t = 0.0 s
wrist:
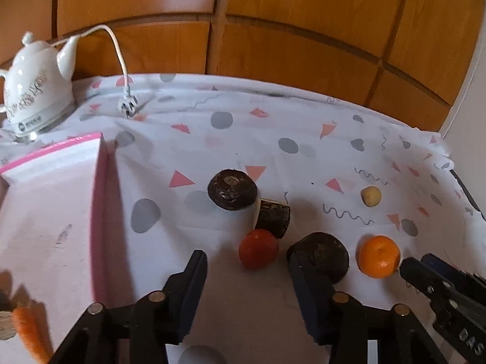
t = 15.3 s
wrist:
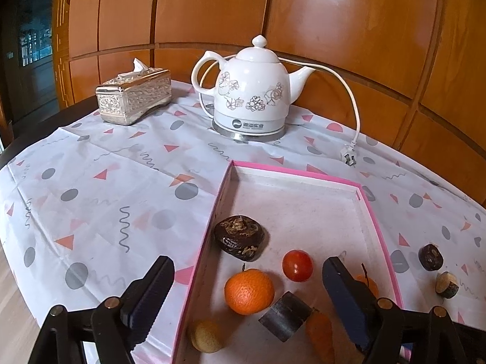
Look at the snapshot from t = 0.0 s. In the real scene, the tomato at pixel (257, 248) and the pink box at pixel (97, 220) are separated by 13 centimetres, point to point.
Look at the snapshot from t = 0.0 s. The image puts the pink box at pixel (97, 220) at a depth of 14 centimetres.
